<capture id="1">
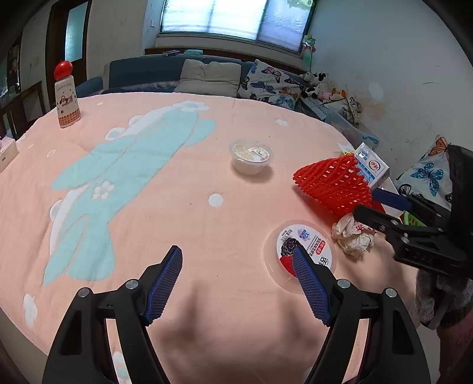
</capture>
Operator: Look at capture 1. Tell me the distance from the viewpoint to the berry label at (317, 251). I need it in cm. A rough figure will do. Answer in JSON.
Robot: {"estimate_cm": 19}
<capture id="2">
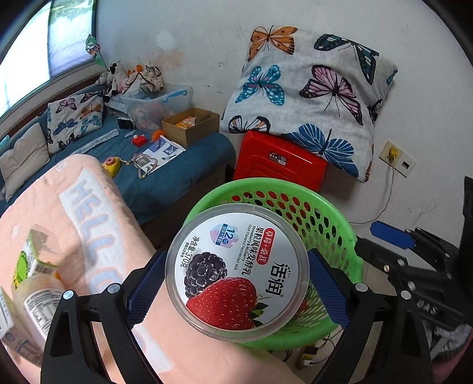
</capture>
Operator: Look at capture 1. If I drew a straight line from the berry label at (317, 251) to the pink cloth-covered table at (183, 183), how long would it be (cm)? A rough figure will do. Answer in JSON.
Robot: {"estimate_cm": 20}
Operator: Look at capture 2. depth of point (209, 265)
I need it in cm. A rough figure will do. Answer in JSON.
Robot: {"estimate_cm": 10}
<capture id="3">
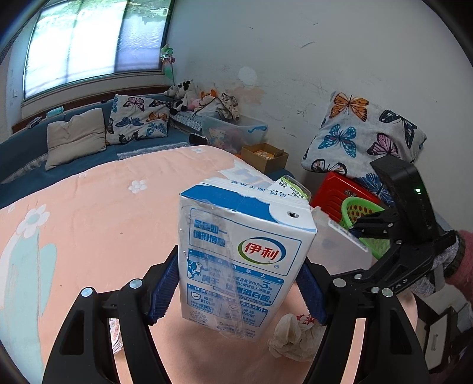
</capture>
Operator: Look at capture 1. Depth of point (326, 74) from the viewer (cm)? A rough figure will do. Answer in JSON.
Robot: {"estimate_cm": 139}
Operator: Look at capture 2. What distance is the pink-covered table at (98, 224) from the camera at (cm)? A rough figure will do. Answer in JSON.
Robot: {"estimate_cm": 22}
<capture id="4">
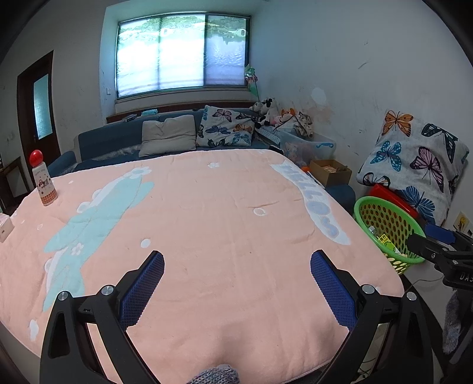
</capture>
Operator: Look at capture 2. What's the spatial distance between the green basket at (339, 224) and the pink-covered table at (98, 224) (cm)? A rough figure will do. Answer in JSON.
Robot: {"estimate_cm": 39}
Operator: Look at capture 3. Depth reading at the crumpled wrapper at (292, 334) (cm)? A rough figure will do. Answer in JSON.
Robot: {"estimate_cm": 12}
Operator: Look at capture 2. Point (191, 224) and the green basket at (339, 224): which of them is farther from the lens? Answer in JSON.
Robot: {"estimate": "green basket at (339, 224)"}
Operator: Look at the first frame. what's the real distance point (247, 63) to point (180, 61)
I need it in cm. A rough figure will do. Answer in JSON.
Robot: {"estimate_cm": 68}
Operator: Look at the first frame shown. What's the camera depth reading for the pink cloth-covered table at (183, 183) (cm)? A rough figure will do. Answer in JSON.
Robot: {"estimate_cm": 25}
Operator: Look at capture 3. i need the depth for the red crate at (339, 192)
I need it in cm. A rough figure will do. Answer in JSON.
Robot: {"estimate_cm": 69}
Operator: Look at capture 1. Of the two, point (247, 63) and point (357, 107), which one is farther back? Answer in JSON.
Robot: {"estimate": "point (247, 63)"}
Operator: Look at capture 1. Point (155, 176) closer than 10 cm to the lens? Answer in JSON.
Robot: {"estimate": false}
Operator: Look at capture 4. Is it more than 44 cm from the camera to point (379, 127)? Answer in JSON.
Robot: {"estimate": true}
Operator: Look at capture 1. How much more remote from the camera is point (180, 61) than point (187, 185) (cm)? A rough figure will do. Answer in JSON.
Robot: {"estimate_cm": 109}
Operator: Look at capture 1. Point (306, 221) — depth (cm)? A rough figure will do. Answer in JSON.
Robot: {"estimate_cm": 22}
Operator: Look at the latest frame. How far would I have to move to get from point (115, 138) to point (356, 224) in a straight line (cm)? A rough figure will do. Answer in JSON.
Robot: {"estimate_cm": 217}
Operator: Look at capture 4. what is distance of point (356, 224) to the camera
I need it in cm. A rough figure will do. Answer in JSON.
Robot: {"estimate_cm": 35}
